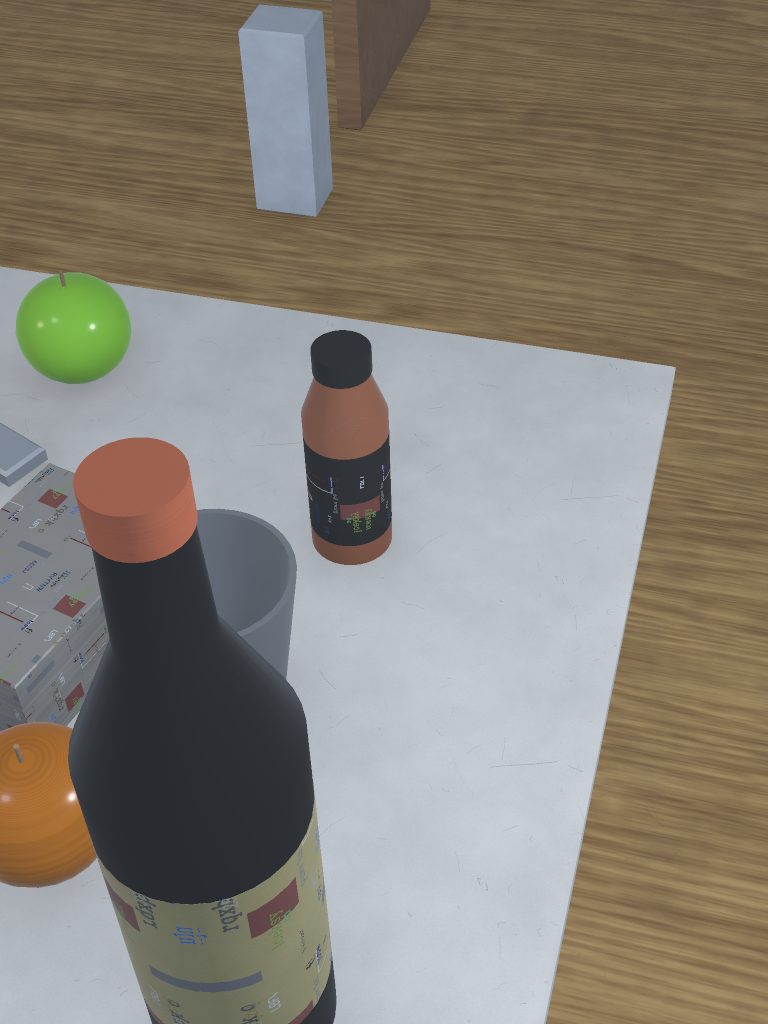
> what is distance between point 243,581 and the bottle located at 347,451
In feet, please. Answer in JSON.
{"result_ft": 0.3}
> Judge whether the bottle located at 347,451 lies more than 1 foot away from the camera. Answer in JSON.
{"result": true}
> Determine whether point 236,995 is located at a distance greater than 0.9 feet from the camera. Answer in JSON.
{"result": true}
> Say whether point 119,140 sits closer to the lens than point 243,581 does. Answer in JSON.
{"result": false}
